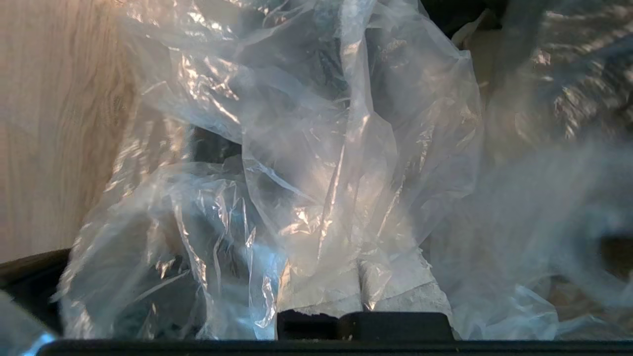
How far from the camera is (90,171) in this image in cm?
56.9

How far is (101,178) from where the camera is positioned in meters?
0.565

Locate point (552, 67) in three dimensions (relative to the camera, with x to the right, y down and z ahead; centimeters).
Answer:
(24.9, -11.9, 33.9)

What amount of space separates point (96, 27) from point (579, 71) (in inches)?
25.44

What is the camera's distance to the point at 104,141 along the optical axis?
541mm

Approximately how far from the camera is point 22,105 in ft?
1.895

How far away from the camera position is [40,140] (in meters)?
0.589

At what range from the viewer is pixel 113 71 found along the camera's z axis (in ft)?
1.632

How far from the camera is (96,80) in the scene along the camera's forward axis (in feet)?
1.685

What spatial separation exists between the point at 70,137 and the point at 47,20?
19.0 centimetres

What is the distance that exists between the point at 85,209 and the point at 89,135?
0.478 feet

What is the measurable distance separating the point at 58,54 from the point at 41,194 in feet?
0.922

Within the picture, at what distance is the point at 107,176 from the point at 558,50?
2.221 feet

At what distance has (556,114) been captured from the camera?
0.343m

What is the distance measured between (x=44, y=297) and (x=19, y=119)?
0.457m

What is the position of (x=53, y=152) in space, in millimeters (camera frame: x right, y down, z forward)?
(-491, -50, 586)

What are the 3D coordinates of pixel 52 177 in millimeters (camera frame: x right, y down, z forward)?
(-510, -5, 605)

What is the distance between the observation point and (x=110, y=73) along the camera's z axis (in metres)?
0.501
